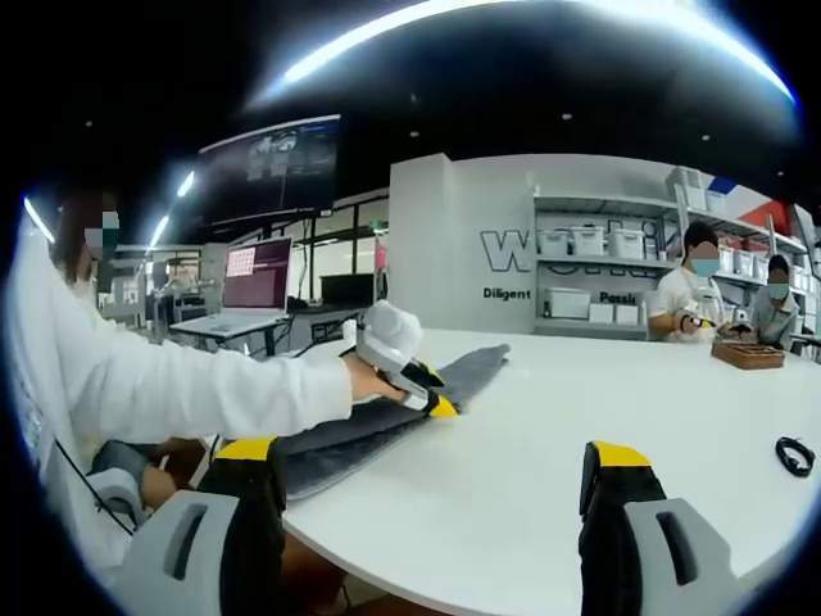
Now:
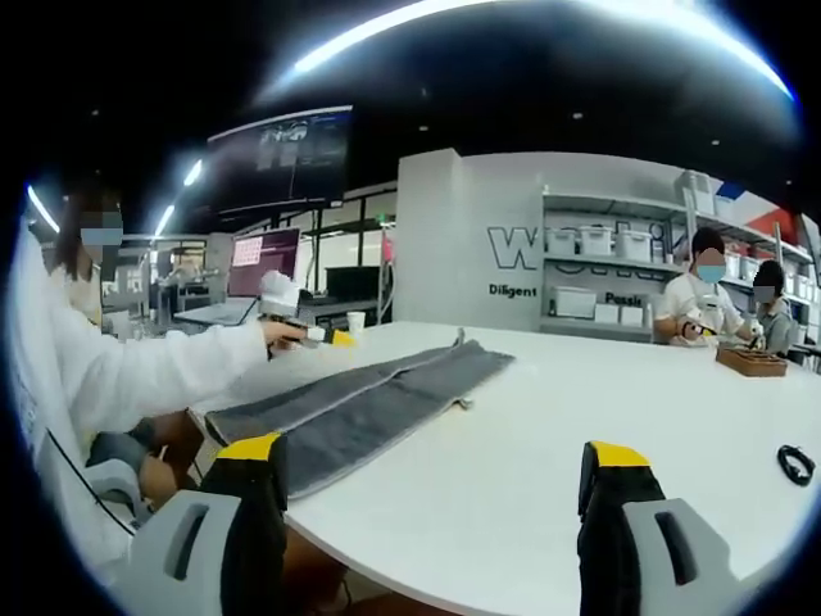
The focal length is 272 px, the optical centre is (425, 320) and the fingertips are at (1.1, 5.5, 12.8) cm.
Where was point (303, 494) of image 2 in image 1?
[301, 496]
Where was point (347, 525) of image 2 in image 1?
[345, 526]
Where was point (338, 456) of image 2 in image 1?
[336, 459]
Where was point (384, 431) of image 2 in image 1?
[380, 436]
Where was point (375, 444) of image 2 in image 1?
[372, 448]
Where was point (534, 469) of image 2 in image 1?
[530, 469]
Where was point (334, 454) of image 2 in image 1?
[332, 458]
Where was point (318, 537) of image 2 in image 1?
[317, 542]
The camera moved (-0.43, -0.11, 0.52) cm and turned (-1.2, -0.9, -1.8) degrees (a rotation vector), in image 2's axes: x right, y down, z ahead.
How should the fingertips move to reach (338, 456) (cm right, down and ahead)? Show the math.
Match in image 1: (336, 459)
Lens distortion: too large to triangulate
Estimated depth: about 28.2 cm
Right of the camera: about -10.3 cm
Down from the camera: about 16.1 cm
Offset = (right, down, depth) - fingertips = (-10.3, 16.1, 28.2) - (1.1, 5.5, 12.8) = (-11.4, 10.6, 15.4) cm
Would closing now pinch that exact spot? no
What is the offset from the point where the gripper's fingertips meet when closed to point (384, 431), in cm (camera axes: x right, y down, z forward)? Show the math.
Match in image 1: (380, 436)
Lens distortion: small
Corrected for the turn = (380, 436) rotated by (1.2, 0.9, 1.8) degrees = (381, 428)
Disparity in x = 381 - 384 = -3 px, too small to triangulate
Estimated depth: about 34.8 cm
Right of the camera: about -5.6 cm
Down from the camera: about 15.3 cm
Offset = (right, down, depth) - fingertips = (-5.6, 15.3, 34.8) - (1.1, 5.5, 12.8) = (-6.7, 9.8, 22.0) cm
Would closing now pinch that exact spot? no
